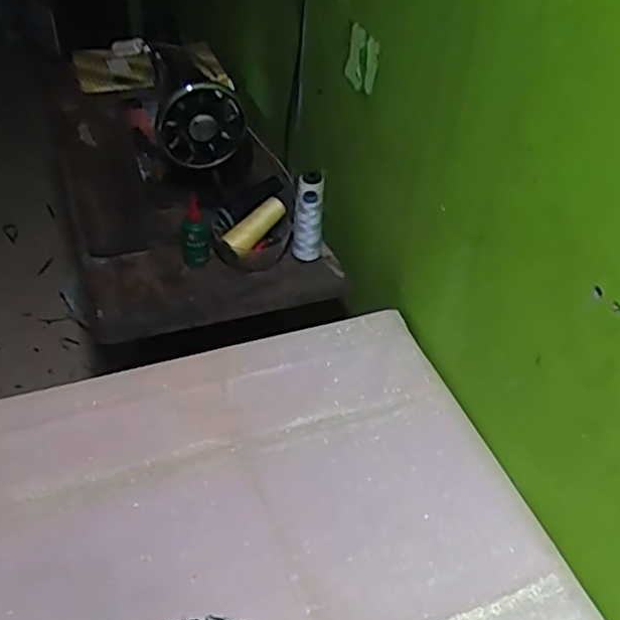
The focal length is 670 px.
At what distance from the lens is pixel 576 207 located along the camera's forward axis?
625mm

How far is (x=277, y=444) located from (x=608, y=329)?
408 millimetres

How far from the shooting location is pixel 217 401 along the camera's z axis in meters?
0.87

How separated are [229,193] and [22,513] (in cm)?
65.9

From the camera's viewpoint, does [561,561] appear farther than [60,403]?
No

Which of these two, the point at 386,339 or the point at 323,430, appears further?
the point at 386,339

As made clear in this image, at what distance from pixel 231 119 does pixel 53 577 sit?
0.70 metres

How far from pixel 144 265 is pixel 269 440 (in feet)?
1.26

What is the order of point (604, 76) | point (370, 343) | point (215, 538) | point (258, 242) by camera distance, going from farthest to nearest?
point (258, 242)
point (370, 343)
point (215, 538)
point (604, 76)

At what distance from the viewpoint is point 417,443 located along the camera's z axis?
84.5cm

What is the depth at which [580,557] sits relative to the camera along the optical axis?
0.71 meters

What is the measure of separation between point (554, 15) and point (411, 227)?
39.1 cm

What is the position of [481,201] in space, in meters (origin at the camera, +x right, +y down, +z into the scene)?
(0.197, -0.124, 0.778)

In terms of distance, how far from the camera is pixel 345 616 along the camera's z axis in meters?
0.67

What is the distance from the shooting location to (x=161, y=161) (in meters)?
1.19

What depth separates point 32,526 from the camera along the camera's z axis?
723 millimetres

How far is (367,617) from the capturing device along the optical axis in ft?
2.21

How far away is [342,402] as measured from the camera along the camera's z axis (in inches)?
34.77

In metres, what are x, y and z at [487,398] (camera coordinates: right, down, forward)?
(0.217, 0.108, 0.822)

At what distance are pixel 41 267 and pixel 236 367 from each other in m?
1.44

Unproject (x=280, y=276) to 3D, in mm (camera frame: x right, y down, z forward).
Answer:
(-47, -53, 1066)

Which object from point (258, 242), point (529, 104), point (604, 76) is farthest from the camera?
point (258, 242)

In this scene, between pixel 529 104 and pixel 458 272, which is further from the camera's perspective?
pixel 458 272
